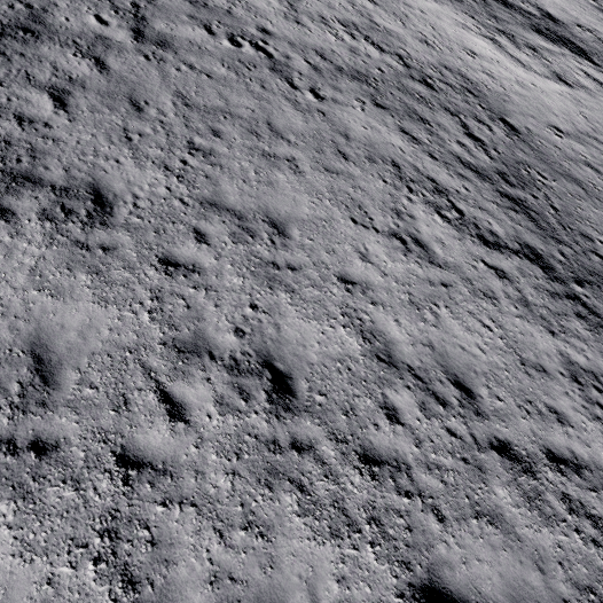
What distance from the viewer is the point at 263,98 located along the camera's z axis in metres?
12.6

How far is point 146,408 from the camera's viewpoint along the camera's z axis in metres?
6.38

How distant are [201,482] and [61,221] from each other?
6.30 m

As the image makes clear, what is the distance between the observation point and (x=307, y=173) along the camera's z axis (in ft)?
35.8

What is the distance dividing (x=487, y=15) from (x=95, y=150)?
26.6 m

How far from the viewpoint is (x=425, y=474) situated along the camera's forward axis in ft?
22.2

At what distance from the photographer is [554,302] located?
1028 centimetres

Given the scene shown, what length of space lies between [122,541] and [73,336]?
359 centimetres

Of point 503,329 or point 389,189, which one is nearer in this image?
point 503,329

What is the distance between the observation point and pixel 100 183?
29.3 feet

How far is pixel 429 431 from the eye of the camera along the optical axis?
23.9 ft

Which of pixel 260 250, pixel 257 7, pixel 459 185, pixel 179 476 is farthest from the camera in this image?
pixel 257 7

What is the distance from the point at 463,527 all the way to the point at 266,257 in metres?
6.72

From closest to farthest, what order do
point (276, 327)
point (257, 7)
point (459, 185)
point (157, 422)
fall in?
point (157, 422) < point (276, 327) < point (459, 185) < point (257, 7)

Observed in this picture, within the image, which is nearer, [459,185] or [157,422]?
[157,422]

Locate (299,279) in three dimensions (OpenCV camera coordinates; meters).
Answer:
(-0.04, -0.52, 8.70)

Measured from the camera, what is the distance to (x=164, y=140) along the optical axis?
1029 cm

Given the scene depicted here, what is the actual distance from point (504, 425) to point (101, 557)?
302 inches

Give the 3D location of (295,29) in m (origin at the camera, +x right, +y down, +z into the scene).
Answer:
(-0.27, -11.80, 16.08)

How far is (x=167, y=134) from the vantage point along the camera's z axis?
10.5 m

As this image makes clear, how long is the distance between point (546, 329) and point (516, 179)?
663 centimetres

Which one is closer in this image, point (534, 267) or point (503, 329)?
point (503, 329)

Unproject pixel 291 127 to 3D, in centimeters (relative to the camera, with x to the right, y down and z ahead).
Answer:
(-31, -564, 1201)
